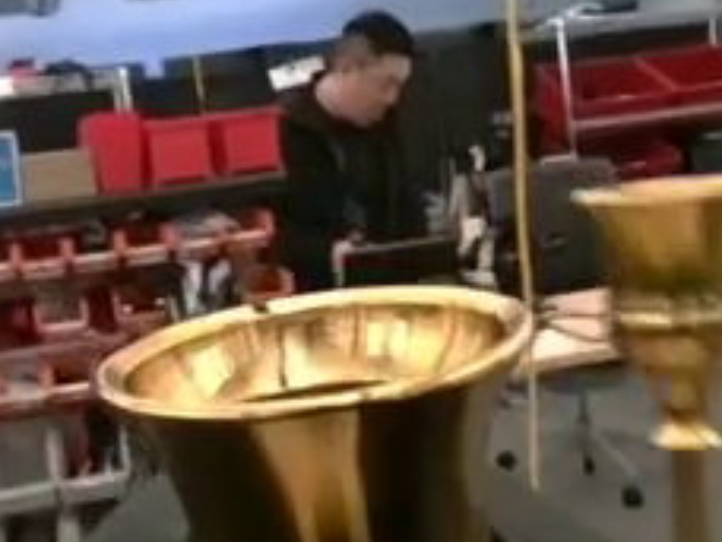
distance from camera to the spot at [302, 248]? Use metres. 2.24 meters.
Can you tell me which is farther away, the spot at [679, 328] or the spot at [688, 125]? The spot at [688, 125].
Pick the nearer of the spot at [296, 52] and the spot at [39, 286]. The spot at [39, 286].
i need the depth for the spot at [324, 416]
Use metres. 0.07 meters.
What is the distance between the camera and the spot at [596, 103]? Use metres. 5.04 meters.
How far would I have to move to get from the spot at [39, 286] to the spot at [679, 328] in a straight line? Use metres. 1.97 meters.
